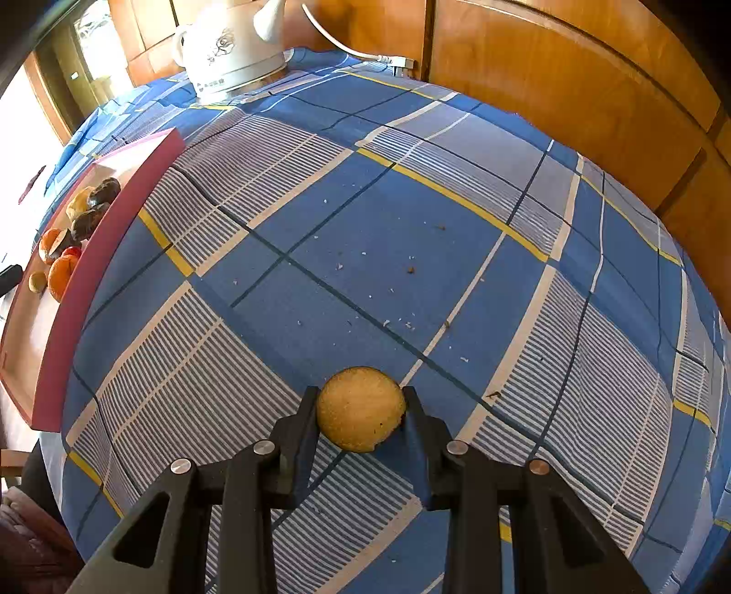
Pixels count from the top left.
What's the grasp width for the fruit at pixel 361,405? In centimetres, please. Just the number.
=> 3.2
